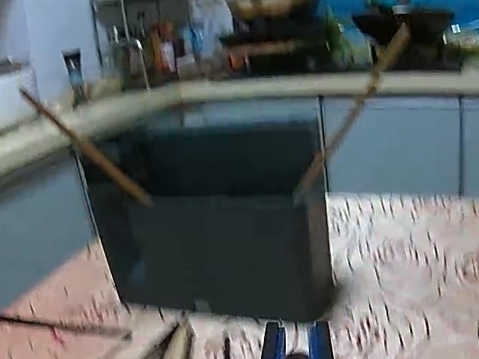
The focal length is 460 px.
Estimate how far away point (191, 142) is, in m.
0.389
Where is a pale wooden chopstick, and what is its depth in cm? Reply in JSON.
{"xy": [81, 144], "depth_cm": 35.2}
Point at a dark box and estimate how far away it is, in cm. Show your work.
Location: (223, 239)
Edge pixels: (204, 126), (209, 311)
Apparent size = √((209 - 204)² + (311 - 126)²) = 185 px
Actual size ≈ 16.3 cm
Distance = focal length · actual size / apparent size = 460 · 16.3 / 185 = 40.5 cm
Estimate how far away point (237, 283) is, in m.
0.387
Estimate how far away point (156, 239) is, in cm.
39.2
